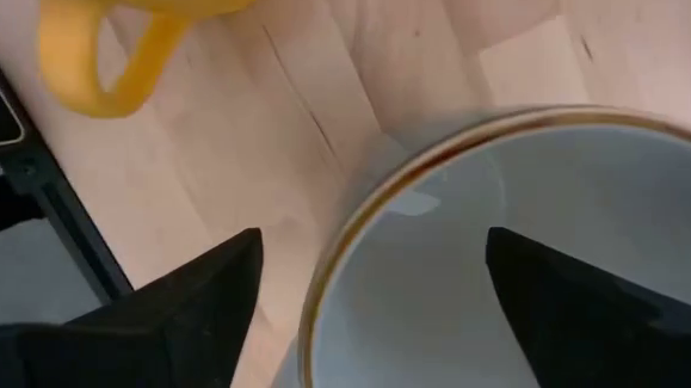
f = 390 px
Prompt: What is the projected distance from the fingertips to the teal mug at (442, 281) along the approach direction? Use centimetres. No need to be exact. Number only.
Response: 6

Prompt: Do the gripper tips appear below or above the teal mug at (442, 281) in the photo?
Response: above

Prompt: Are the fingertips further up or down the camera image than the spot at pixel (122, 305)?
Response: up

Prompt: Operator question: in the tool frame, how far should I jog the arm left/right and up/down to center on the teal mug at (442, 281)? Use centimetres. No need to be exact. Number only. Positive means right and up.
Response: 4, -5

